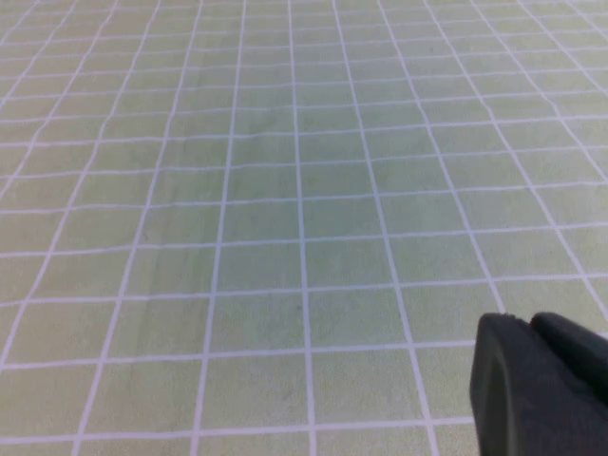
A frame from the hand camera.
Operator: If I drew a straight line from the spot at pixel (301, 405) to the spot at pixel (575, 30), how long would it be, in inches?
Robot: 19 inches
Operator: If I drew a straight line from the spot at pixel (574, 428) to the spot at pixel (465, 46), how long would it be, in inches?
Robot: 20 inches
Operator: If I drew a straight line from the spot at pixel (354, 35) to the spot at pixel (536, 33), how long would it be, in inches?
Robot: 7 inches
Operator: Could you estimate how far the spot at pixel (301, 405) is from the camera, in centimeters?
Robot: 25 centimeters
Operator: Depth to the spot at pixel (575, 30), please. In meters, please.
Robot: 0.55 meters
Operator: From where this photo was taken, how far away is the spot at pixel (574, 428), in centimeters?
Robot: 7 centimeters
